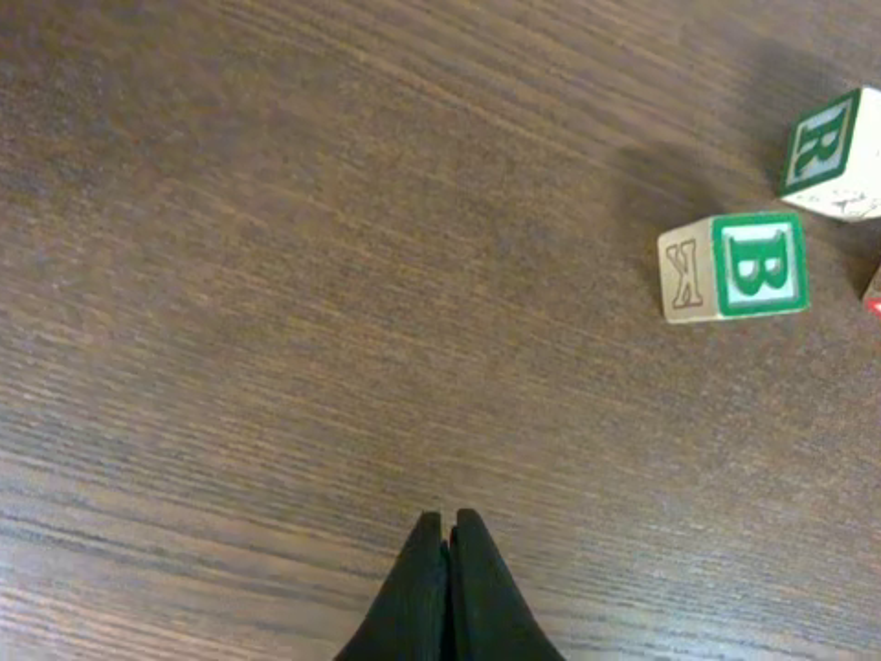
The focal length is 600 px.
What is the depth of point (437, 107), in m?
0.191
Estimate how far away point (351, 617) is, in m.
0.181
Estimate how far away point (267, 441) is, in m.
0.179
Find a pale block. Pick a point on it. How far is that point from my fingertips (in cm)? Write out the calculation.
Where the fingertips would meet: at (448, 543), depth ≈ 9.5 cm
Pale block: at (867, 140), depth ≈ 18.0 cm
Forward = object depth − fingertip depth = 18.0 − 9.5 = 8.5 cm
Right of the fingertips ≈ 12.7 cm
Down from the fingertips ≈ -9.2 cm
Total distance = √(forward² + right² + down²) = √(8.5² + 12.7² + (-9.2)²) = 17.8 cm
